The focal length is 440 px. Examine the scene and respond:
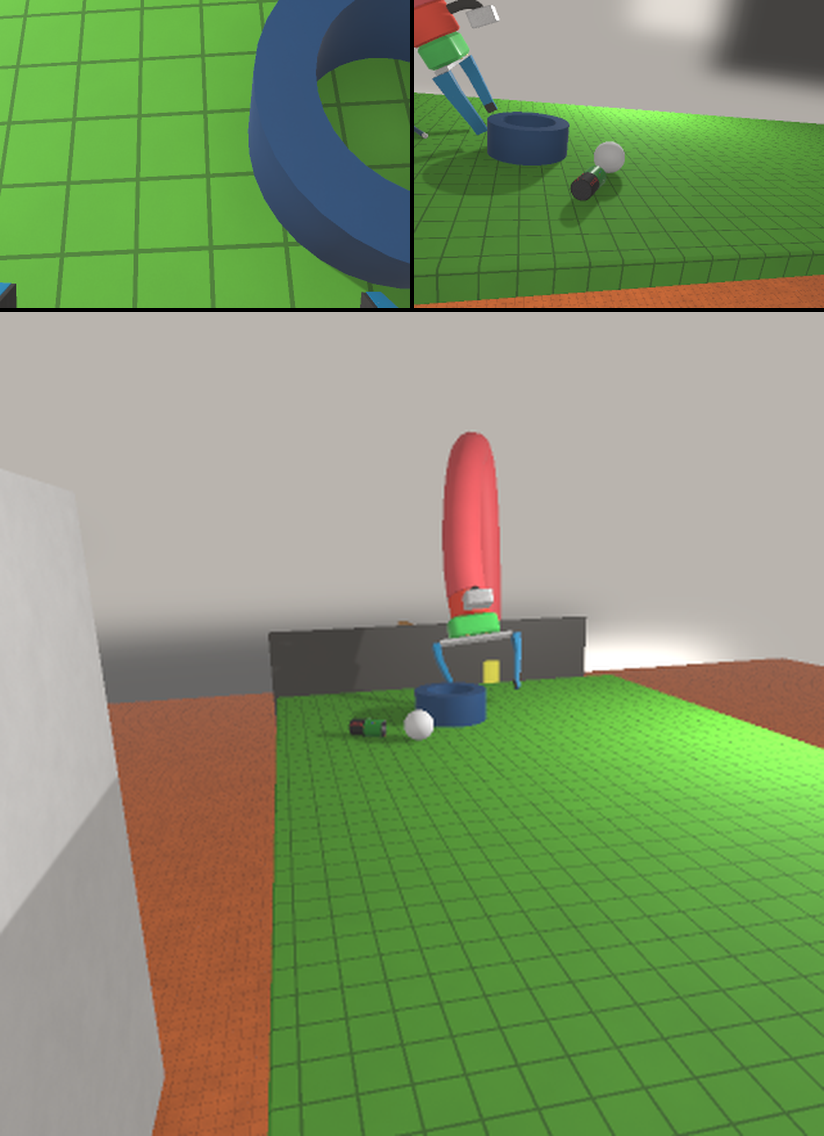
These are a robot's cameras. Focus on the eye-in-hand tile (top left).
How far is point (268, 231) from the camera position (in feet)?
0.552

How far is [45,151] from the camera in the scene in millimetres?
184

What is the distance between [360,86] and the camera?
187 mm

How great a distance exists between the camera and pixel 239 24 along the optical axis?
0.658ft

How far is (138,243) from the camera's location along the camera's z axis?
0.169 meters

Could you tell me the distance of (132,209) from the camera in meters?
0.174

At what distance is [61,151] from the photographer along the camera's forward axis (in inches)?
7.24
